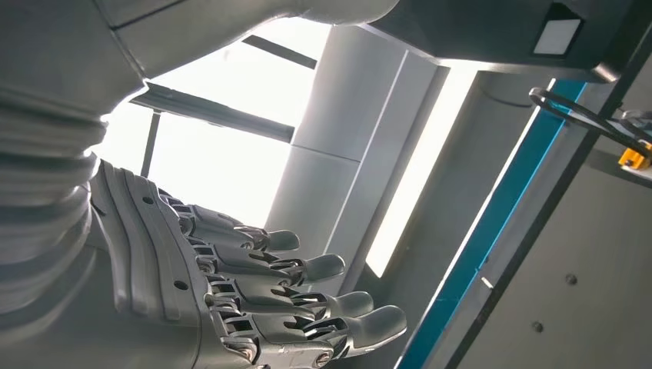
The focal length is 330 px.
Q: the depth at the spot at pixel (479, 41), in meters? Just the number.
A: 0.391
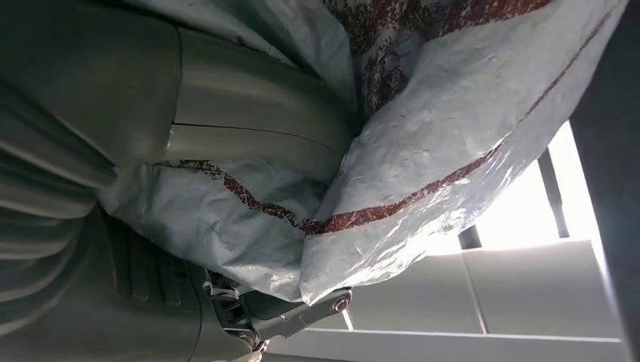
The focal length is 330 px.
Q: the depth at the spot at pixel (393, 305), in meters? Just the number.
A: 2.003
